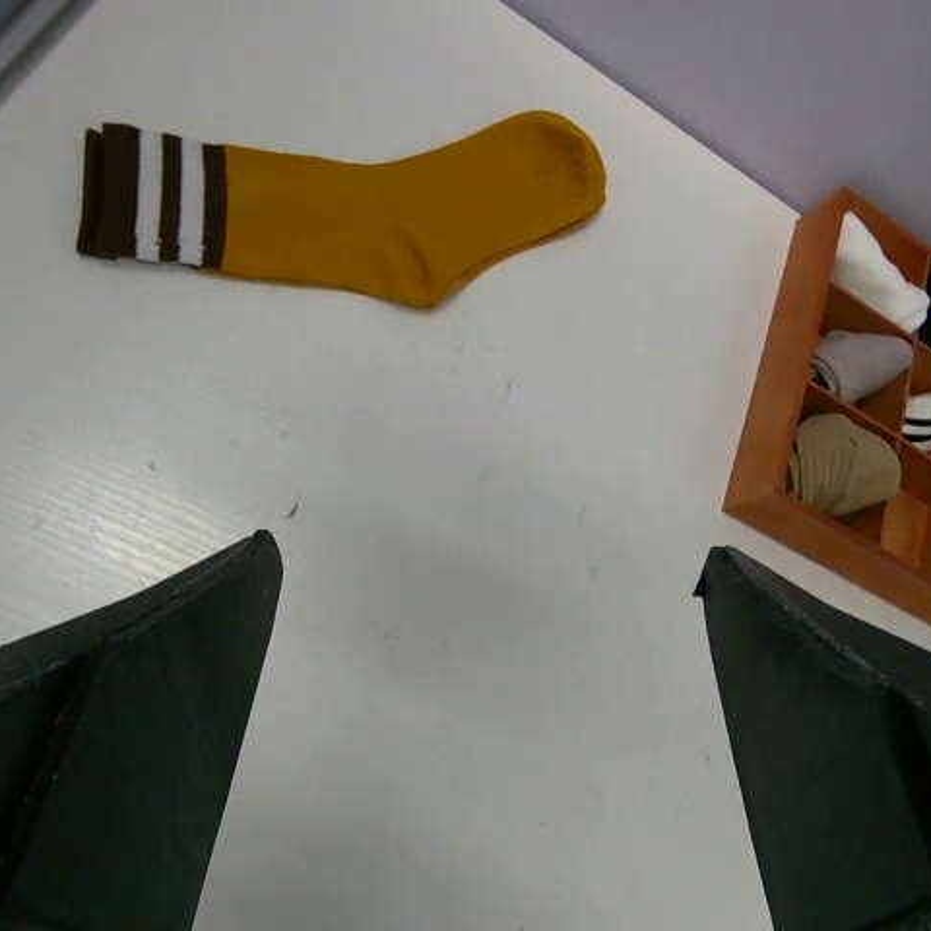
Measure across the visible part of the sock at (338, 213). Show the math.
Real size ≈ 30.2 cm
Endpoints: (81, 222), (601, 205)
Apparent size = √((601 − 81)² + (222 − 205)²) = 520 px
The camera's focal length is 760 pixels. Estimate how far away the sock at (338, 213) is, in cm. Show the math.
Distance = focal length × real size / apparent size = 760 × 30.2 / 520 = 44.1 cm
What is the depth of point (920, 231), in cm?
57.6
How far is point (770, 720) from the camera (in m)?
0.11
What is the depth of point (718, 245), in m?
0.55
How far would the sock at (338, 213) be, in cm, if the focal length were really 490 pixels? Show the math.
Distance = focal length × real size / apparent size = 490 × 30.2 / 520 = 28.5 cm
